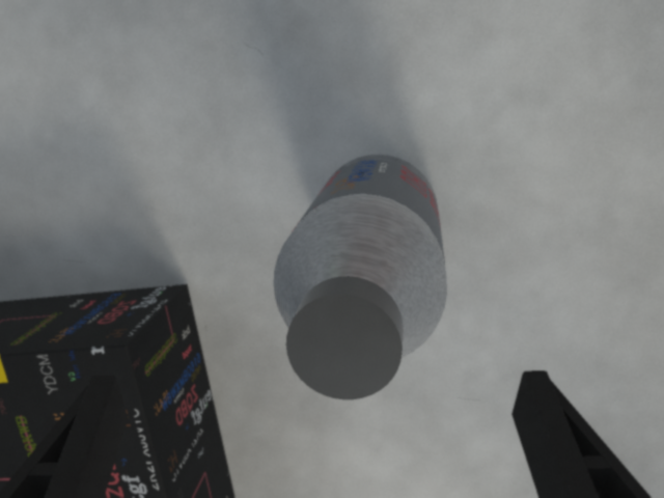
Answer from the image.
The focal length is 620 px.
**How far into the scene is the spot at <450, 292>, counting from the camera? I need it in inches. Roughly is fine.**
12 in

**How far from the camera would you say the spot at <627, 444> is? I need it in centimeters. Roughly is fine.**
31 cm

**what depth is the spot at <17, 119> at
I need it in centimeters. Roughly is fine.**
30 cm

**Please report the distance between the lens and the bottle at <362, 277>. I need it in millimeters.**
170 mm

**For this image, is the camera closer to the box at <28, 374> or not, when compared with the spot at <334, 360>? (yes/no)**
no

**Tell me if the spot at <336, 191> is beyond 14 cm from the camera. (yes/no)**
yes

